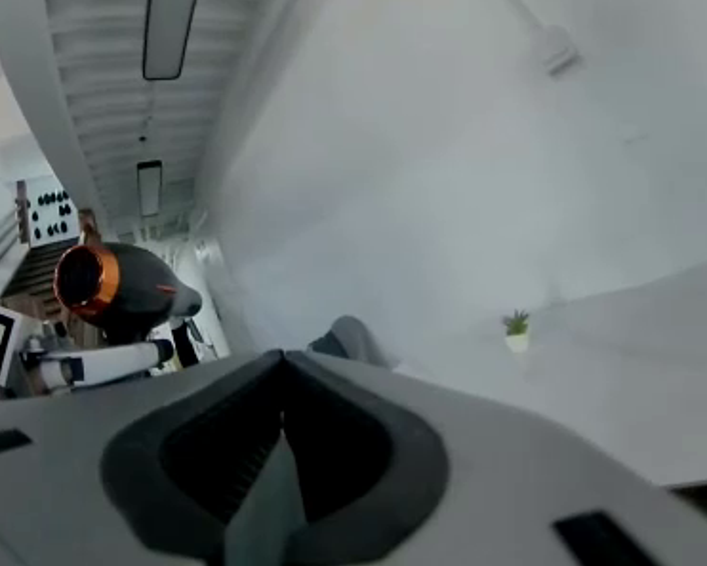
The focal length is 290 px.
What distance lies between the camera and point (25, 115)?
707mm

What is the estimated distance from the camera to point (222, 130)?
1.87 m

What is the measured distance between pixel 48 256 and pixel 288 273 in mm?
3817

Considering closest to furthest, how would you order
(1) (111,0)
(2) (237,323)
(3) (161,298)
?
1. (3) (161,298)
2. (1) (111,0)
3. (2) (237,323)

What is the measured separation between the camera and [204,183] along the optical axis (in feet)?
8.46

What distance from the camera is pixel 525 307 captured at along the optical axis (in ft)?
2.70

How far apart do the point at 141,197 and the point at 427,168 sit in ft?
8.25

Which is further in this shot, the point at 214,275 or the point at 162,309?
the point at 214,275

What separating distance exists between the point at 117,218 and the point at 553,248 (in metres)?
4.14

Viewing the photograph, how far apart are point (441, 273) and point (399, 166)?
1.268 feet

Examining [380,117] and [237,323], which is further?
[237,323]

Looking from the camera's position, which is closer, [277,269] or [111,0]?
[111,0]

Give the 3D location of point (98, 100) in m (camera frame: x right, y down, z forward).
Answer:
(-1.605, -1.092, 1.113)

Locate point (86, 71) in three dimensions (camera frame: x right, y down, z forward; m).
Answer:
(-1.478, -1.121, 0.874)

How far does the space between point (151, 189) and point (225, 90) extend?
1.15m

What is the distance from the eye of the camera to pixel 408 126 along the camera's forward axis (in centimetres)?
84.9

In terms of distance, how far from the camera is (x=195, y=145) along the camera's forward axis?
2.19 m

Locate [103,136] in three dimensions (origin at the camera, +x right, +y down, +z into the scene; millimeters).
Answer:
(-1861, -1020, 1446)

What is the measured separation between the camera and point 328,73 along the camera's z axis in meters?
0.96

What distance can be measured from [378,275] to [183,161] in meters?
2.41

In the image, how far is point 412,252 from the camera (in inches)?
41.18

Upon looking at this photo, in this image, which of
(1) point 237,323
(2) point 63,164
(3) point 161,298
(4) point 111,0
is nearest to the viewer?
(3) point 161,298

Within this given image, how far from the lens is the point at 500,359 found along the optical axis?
939 millimetres
